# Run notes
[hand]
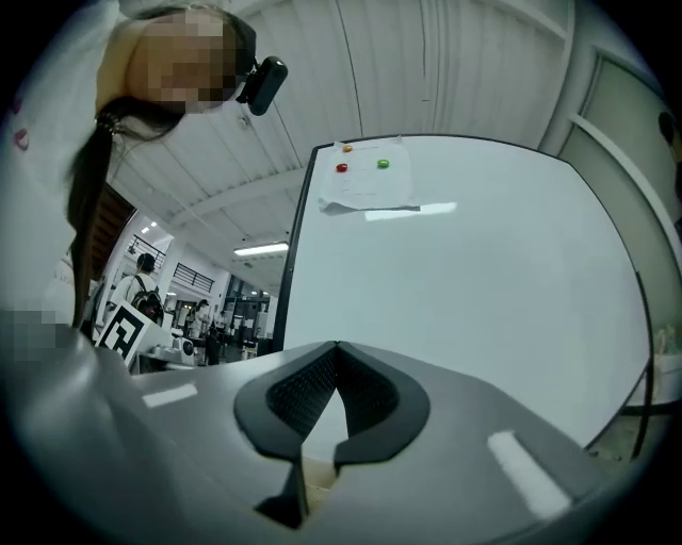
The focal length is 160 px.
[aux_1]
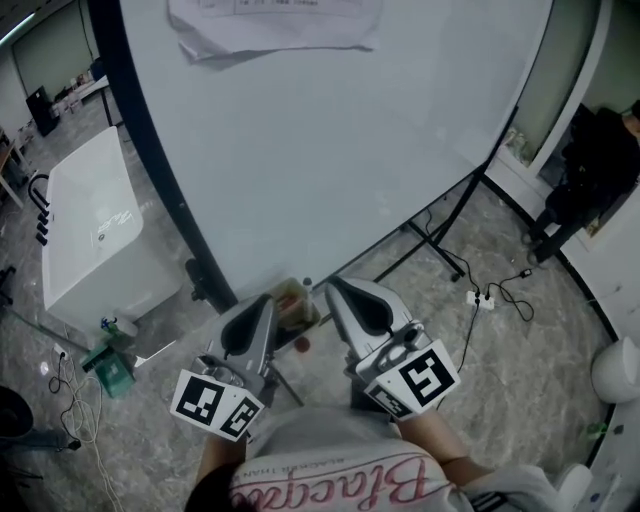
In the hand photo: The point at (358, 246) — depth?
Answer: 25.4 cm
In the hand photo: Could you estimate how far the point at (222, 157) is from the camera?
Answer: 117.5 cm
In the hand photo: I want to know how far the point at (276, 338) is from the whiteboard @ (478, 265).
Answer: 32.4 cm
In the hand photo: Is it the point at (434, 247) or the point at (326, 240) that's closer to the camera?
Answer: the point at (434, 247)
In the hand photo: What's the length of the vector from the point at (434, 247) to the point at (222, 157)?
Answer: 195.4 cm
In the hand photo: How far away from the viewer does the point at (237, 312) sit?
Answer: 305.4 cm
